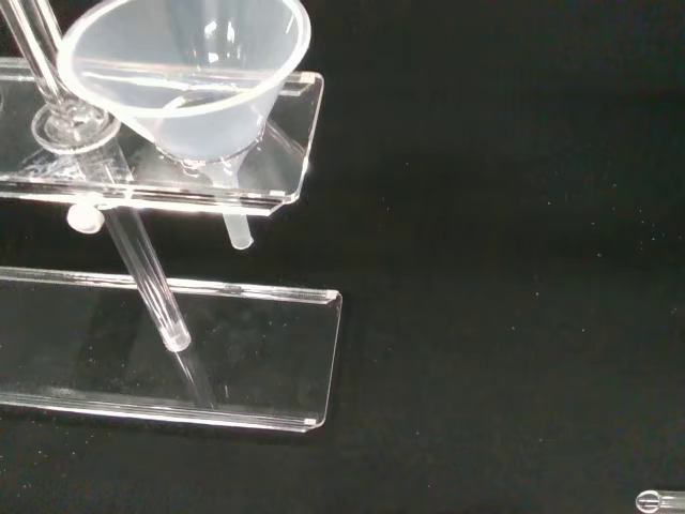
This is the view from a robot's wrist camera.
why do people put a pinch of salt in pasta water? it seasons the pasta while it cooks.
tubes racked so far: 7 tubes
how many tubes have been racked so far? 7 tubes have been racked so far.
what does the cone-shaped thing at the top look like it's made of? it looks like translucent white plastic.
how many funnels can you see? just one
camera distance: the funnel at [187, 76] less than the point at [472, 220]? Yes
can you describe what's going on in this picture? a clear rack with two levels sits on the left over a dark surface, holding a cloudy white funnel and a clear glass tube. the right side is mostly empty apart from the end of another clear tube in the bottom corner. little pale specks are scattered over the dark background.
